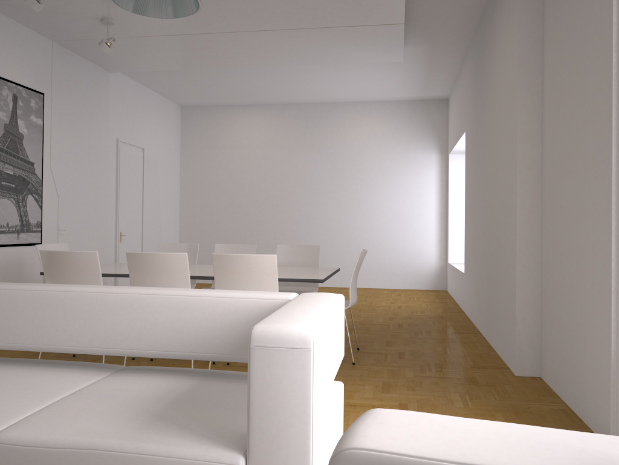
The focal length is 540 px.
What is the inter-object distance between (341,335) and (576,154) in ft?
7.05

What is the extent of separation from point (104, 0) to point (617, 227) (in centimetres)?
492

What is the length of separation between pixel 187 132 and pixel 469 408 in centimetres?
857

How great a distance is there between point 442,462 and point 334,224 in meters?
9.50

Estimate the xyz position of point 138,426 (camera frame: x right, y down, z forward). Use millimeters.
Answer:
(-506, 607, 1588)

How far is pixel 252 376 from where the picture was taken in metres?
1.42

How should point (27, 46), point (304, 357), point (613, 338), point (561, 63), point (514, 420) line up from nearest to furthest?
point (304, 357), point (613, 338), point (514, 420), point (561, 63), point (27, 46)

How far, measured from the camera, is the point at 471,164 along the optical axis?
6.71m

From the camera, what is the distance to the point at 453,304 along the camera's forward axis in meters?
7.94

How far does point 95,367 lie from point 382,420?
1.80m

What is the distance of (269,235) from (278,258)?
15.0ft

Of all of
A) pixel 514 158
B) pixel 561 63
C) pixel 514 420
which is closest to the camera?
pixel 514 420

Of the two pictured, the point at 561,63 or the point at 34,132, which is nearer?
the point at 561,63

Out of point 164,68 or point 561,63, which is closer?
point 561,63

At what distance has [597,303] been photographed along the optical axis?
2941mm

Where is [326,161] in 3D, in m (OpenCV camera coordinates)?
(0.33, -1.14, 10.19)

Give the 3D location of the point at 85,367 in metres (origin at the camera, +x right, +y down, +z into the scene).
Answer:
(-0.94, 0.61, 2.24)

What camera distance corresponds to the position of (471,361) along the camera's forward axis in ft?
14.9

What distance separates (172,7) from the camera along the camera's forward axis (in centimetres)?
292

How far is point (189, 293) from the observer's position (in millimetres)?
2145

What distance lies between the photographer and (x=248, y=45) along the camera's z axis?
6.53m

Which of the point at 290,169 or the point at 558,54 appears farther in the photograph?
the point at 290,169

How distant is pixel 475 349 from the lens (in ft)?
16.4
